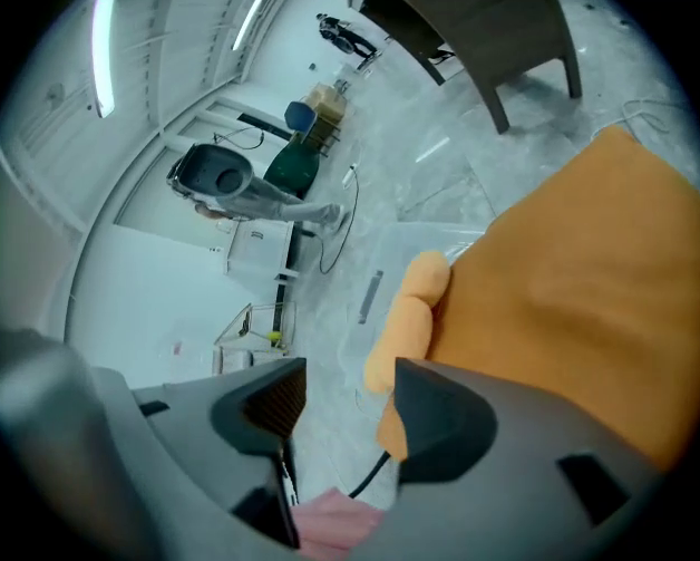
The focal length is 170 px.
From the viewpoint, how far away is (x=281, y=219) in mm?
1118

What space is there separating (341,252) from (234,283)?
4.667 ft

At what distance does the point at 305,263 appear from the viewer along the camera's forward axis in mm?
1627

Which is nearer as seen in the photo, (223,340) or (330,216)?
(330,216)

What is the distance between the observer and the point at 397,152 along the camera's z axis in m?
0.842

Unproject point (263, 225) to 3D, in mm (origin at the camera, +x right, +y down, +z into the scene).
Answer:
(-936, -587, 1637)

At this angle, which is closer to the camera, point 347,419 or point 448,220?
point 448,220

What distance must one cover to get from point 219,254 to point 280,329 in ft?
3.802

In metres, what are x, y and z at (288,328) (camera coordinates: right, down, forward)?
(-0.660, 0.516, 1.697)

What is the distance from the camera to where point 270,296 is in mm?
1959

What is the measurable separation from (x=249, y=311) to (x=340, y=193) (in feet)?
4.615

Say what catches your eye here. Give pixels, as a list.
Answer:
- flower pillow [410,317]
- square pillow [583,283]

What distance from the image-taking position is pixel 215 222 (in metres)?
1.703

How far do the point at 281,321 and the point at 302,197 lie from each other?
1.836 meters

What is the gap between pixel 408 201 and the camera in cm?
72.8

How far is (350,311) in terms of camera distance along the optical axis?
3.049 ft

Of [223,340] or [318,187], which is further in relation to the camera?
[318,187]

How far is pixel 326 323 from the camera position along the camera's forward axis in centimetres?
111.7
